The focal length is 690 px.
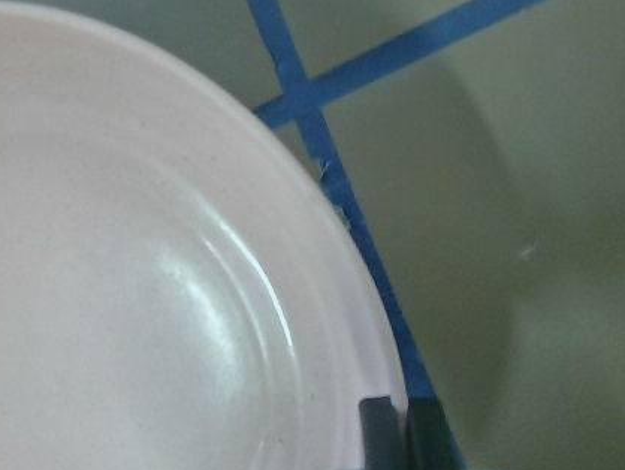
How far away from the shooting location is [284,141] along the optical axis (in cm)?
23.9

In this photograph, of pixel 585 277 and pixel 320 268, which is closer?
pixel 320 268

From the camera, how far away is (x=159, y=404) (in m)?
0.19

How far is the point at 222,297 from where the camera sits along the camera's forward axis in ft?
0.59

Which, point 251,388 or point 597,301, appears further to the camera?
point 597,301

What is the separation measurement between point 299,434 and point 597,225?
0.11m

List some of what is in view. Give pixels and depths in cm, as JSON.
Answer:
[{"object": "plate", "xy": [88, 327], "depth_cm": 19.1}]

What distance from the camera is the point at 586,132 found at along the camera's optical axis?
0.677ft

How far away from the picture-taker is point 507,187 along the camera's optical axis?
0.22 m

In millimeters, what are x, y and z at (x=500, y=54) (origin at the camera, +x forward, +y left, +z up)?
(211, -58, 56)

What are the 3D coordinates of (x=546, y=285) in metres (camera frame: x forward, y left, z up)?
(0.218, -0.074, -0.016)

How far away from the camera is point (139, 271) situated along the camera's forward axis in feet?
0.60

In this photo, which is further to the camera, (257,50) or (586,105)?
(257,50)

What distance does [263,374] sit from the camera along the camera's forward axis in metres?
0.18

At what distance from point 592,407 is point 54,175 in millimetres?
175

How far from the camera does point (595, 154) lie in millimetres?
207

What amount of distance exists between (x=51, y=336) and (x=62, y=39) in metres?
0.08

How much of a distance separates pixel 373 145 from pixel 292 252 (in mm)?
74
